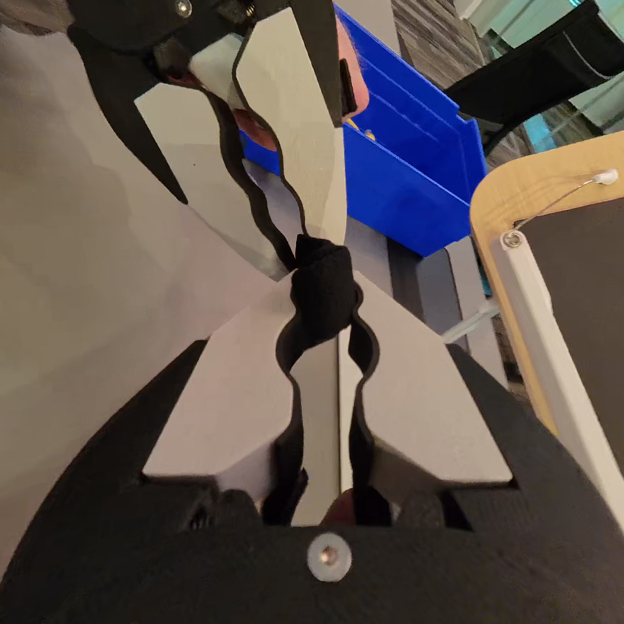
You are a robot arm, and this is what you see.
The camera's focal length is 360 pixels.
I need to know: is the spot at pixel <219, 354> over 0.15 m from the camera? no
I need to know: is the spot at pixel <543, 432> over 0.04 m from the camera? yes
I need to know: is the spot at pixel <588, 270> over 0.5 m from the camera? no
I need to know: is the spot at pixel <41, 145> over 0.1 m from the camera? yes
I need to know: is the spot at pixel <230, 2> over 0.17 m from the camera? no
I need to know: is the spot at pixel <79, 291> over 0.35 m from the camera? no
